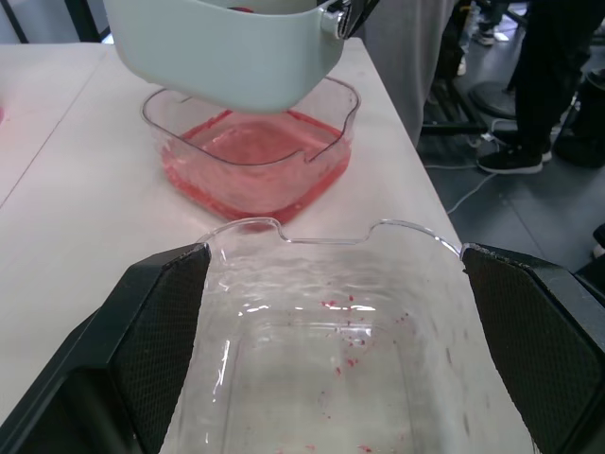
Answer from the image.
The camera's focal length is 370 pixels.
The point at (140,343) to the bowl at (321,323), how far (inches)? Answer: 8.2 inches
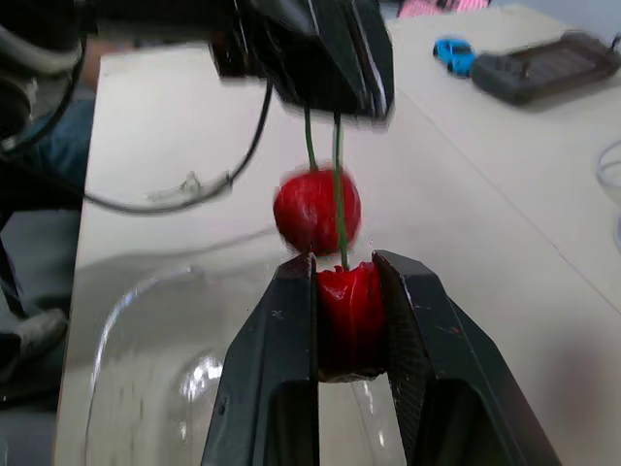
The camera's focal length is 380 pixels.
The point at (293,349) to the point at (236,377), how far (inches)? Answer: 0.4 inches
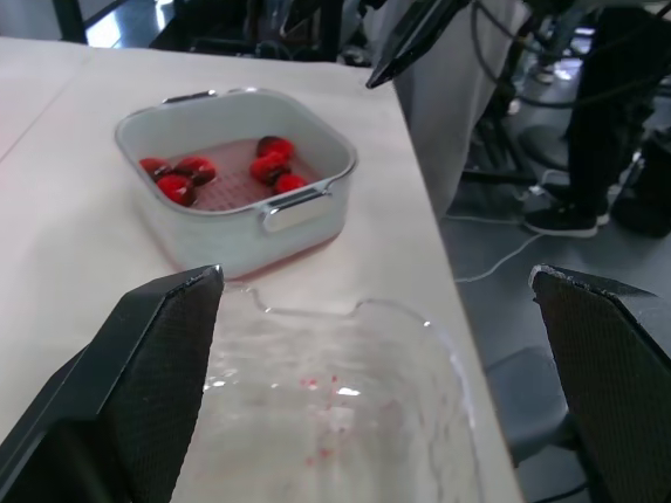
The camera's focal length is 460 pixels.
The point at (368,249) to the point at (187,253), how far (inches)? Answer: 5.9 inches
